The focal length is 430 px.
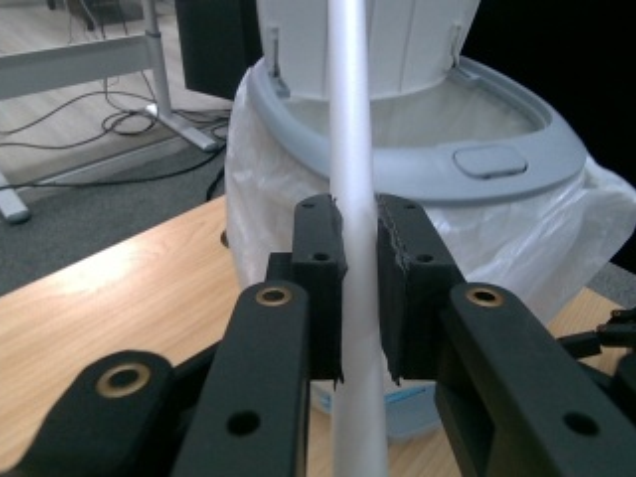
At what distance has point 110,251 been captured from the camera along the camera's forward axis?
49.7 cm

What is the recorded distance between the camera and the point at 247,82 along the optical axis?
28.6 cm

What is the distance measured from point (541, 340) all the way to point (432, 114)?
310mm

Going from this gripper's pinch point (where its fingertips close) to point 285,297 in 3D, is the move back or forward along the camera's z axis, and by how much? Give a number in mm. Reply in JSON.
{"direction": "back", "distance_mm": 30}

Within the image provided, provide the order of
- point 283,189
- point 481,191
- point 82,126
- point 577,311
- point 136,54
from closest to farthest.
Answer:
1. point 481,191
2. point 283,189
3. point 577,311
4. point 136,54
5. point 82,126

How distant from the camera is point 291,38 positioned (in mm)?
286

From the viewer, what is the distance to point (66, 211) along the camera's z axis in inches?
58.37

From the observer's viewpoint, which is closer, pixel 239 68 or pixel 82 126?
pixel 239 68

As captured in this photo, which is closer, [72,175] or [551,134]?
[551,134]

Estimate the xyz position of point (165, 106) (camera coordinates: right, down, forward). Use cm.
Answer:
(-69.6, -60.6, 198.9)

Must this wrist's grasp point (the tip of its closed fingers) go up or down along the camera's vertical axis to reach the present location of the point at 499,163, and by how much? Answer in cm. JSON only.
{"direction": "up", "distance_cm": 3.3}

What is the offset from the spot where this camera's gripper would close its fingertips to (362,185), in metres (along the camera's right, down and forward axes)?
(0.005, -0.010, 0.011)

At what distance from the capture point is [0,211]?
4.677ft

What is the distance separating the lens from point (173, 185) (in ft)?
5.377

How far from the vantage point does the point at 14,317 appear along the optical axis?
42.0cm

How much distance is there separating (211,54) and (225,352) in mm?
2020

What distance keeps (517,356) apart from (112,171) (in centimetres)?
183.1

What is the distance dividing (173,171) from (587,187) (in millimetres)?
1657

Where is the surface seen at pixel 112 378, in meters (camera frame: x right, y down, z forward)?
(-0.029, 0.020, 0.061)

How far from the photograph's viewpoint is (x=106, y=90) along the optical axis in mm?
2186

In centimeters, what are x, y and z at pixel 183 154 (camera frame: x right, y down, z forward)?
(-55.9, -35.3, 181.2)

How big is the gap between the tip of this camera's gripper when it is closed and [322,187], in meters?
0.105

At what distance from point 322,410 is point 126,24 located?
9.826 feet

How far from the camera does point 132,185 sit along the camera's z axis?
5.314ft

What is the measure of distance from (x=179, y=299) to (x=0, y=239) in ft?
4.071

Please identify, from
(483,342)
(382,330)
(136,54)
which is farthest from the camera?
(136,54)

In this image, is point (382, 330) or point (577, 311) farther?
point (577, 311)
